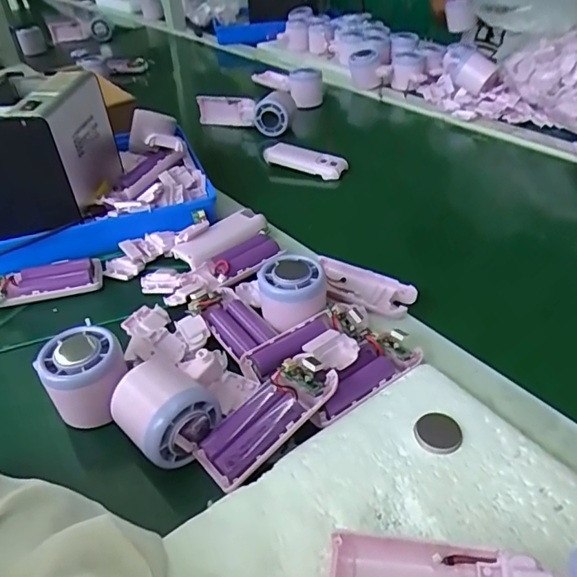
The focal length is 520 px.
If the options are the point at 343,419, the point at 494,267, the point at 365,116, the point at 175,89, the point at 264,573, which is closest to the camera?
the point at 264,573

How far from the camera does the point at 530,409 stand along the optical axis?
373 mm

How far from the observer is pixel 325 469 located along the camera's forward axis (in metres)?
0.33

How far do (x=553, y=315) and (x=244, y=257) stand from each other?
514 mm

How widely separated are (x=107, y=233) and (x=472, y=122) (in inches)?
22.43

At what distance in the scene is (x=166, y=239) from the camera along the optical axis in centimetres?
54.2

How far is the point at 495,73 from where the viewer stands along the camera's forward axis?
803mm

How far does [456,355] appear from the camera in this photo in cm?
41.6

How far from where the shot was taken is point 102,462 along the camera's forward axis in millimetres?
399

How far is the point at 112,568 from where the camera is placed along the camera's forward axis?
0.25m

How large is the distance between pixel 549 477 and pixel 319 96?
0.73 m

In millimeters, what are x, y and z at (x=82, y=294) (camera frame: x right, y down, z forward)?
(-198, 6, 503)

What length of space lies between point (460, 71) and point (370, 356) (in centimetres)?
61.6

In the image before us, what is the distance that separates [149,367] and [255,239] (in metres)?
0.20

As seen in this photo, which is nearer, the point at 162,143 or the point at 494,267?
the point at 162,143

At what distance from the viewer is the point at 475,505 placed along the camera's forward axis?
310mm

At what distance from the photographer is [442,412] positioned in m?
0.36

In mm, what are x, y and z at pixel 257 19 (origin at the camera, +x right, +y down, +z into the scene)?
(-75, -658, 1277)

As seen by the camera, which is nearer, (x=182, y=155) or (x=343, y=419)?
(x=343, y=419)

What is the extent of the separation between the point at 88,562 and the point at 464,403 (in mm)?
254

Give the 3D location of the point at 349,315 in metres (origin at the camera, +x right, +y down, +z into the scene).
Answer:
(0.049, 0.022, 0.424)

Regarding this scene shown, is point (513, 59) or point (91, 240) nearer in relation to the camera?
point (91, 240)

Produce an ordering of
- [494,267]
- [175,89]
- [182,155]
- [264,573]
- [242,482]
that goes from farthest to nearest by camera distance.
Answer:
[175,89], [494,267], [182,155], [242,482], [264,573]
